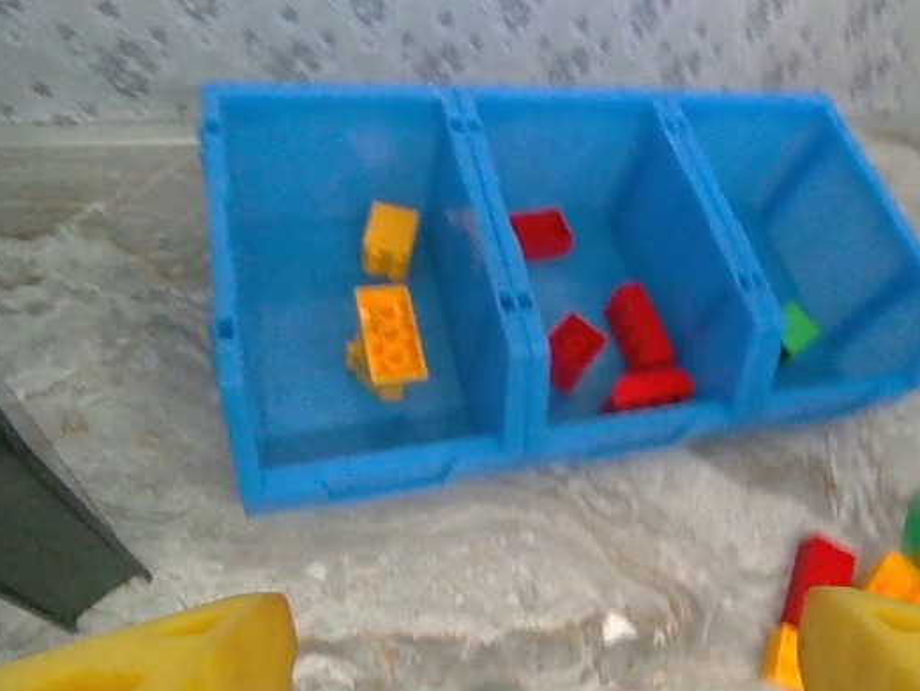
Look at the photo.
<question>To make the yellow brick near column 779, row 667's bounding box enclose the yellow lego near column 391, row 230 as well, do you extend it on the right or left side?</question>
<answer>Left.</answer>
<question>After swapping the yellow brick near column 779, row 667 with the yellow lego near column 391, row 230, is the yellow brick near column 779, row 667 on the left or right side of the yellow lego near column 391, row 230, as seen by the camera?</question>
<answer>Left.</answer>
